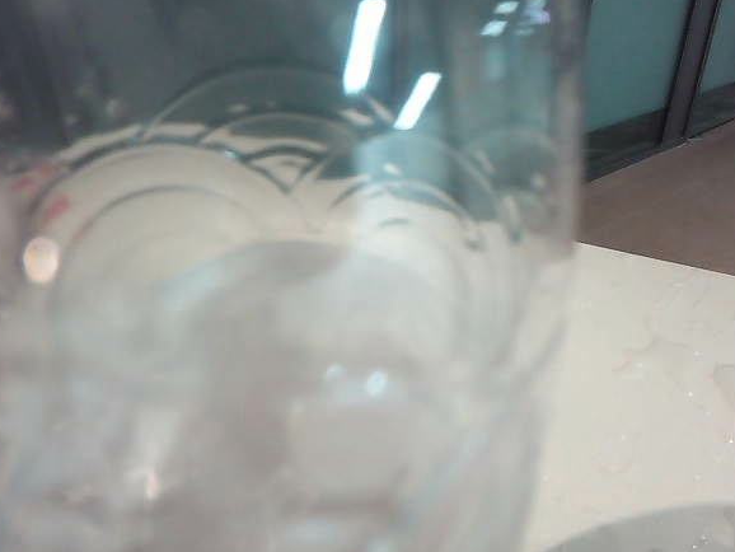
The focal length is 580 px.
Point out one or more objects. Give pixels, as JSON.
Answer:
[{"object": "clear bottle", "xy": [266, 331]}]

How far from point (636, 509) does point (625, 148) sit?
292.1 centimetres

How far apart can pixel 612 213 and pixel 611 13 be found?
799 millimetres

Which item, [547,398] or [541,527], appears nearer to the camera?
[541,527]

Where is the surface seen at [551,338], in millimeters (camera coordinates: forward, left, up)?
(290, -92, -32)

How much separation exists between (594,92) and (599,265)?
2.374 meters

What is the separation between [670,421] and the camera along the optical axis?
0.783ft

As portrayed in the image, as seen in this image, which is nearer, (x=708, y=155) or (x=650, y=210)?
(x=650, y=210)

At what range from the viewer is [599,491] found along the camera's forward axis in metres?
0.208

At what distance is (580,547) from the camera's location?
189 mm

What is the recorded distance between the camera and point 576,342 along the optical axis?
0.287 metres

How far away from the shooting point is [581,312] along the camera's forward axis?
0.310 meters

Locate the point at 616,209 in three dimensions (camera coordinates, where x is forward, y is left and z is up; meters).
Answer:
(2.323, -1.000, 0.269)

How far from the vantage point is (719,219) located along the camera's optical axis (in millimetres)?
2219

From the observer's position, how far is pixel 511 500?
0.205 metres

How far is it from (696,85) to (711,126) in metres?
0.409

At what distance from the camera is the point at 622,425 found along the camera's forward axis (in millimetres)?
237

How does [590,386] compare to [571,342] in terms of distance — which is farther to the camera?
[571,342]
